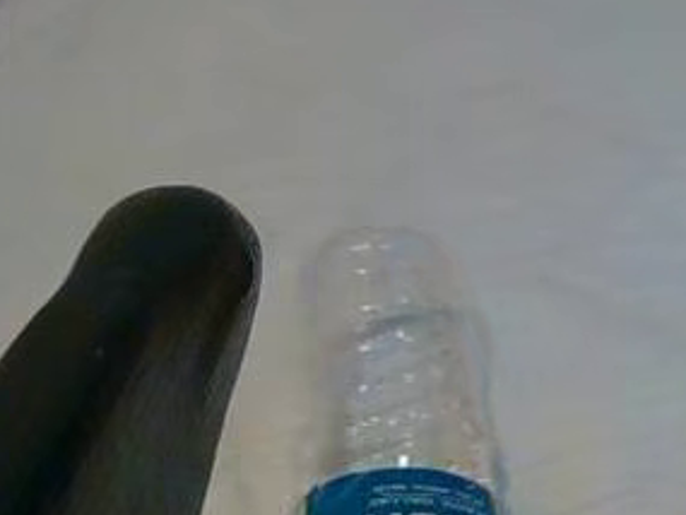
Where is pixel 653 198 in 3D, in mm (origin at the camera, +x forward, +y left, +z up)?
(402, -130, 24)

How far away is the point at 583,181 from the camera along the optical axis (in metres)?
0.426

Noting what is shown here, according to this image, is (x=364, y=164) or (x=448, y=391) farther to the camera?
(x=364, y=164)

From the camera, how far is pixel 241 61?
24.77 inches

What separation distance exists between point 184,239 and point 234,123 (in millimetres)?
485

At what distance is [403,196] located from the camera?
0.461 m

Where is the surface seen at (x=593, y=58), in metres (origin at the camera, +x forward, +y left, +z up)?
(0.500, -0.130, 0.103)

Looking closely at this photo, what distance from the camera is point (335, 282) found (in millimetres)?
426

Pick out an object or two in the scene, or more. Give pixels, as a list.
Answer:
- water bottle (403, 513)

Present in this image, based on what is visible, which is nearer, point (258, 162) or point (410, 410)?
point (410, 410)

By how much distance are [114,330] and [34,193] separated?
0.530m

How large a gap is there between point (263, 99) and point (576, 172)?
0.719ft

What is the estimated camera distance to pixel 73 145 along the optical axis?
61.7 cm

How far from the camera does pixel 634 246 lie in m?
0.384

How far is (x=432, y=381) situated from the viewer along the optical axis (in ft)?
1.181

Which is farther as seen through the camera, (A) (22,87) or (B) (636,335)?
(A) (22,87)

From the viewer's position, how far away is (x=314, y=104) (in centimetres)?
55.9

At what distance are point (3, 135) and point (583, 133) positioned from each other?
386mm
